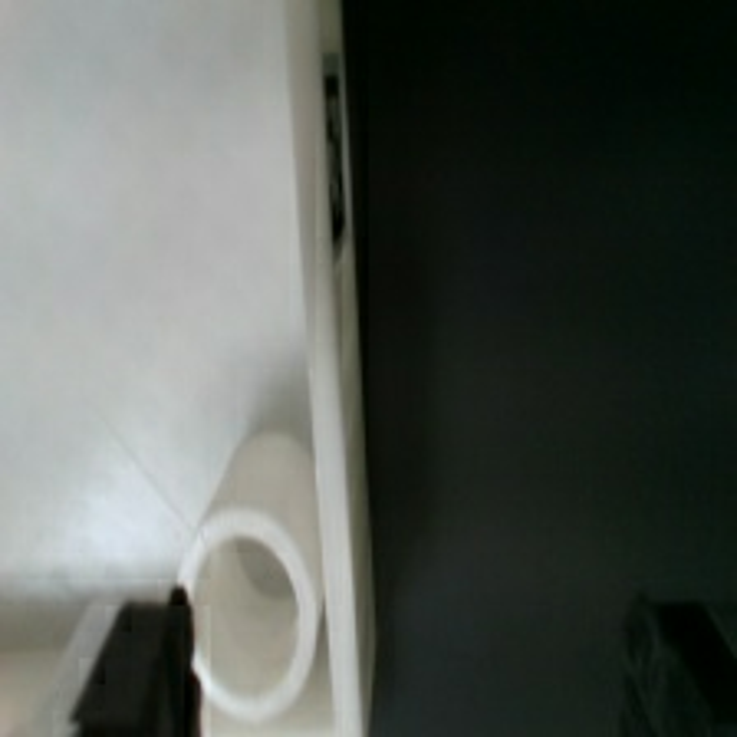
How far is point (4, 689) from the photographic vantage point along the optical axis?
0.490 ft

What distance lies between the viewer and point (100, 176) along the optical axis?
12.2 centimetres

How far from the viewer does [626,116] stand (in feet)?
0.39

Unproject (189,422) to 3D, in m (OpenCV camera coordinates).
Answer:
(-0.047, 0.009, 0.133)

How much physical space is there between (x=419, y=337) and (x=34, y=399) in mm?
98

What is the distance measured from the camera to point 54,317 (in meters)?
0.13

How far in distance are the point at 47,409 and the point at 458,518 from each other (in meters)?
0.11

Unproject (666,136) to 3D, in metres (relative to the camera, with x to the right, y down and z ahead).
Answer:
(0.066, -0.029, 0.118)

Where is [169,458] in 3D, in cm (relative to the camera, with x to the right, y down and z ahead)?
(-5.3, 1.4, 13.6)

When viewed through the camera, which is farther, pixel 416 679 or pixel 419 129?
pixel 416 679

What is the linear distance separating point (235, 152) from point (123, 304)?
0.04 m

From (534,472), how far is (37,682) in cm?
14.3

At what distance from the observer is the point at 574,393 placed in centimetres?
12.9

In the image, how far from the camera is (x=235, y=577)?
14.2cm

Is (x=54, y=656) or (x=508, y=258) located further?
(x=54, y=656)

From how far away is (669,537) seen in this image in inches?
5.30

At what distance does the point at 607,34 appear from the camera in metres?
0.12

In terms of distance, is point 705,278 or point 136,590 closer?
point 705,278

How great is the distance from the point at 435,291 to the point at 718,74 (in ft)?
0.22

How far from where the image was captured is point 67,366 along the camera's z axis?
0.432ft
